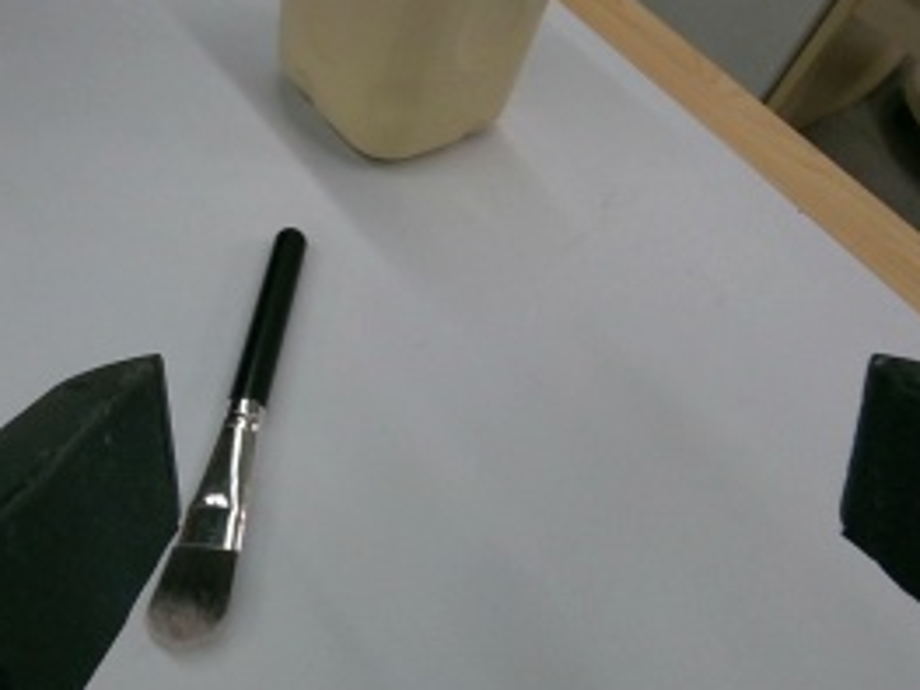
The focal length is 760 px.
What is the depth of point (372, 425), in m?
0.242
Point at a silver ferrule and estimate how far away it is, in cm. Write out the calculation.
Position in the image: (218, 506)
Edge pixels: (209, 544), (241, 400)
Size in the image = √((241 - 209)² + (544 - 400)²) = 148 px
Real size ≈ 4.4 cm
Depth = focal length × real size / size in the image = 760 × 4.4 / 148 = 22.6 cm
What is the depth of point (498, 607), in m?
0.217
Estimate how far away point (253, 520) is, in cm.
21.4
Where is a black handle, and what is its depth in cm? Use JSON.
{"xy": [278, 295], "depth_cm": 25.2}
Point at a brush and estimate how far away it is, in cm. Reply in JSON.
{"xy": [190, 604], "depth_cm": 19.1}
